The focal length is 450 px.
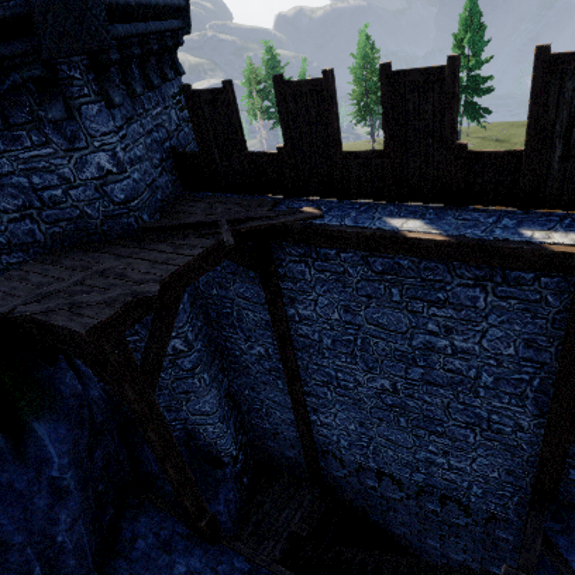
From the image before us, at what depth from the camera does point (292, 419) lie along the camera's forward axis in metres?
10.9

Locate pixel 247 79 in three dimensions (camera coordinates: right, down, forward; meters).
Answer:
(-5.03, -26.88, 61.88)

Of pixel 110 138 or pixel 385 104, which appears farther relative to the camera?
pixel 110 138

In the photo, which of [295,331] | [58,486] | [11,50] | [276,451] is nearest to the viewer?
[11,50]

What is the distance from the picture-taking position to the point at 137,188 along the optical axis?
798cm

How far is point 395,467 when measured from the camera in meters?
9.59

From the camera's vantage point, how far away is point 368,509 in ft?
36.5

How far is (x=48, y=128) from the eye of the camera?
727 centimetres

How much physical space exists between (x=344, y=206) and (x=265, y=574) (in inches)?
256

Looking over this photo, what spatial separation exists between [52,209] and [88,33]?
112 inches

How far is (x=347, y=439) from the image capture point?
32.9 feet

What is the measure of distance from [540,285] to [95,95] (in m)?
6.93

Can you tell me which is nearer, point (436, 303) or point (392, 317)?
point (436, 303)

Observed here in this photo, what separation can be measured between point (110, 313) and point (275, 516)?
317 inches

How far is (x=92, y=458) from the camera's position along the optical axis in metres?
7.84

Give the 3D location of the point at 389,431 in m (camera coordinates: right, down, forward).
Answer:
(2.15, 3.03, 9.09)

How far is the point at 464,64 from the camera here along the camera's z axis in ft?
132

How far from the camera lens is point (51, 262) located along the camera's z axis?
767 centimetres

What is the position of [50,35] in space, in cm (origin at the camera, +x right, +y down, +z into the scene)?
(-300, -316, 620)

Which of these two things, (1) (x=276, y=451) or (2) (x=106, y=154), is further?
(1) (x=276, y=451)

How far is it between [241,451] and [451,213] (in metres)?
8.27

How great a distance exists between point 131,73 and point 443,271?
6.21 metres

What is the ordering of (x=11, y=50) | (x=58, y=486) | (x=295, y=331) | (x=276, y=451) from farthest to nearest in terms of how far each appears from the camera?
(x=276, y=451) > (x=295, y=331) > (x=58, y=486) > (x=11, y=50)
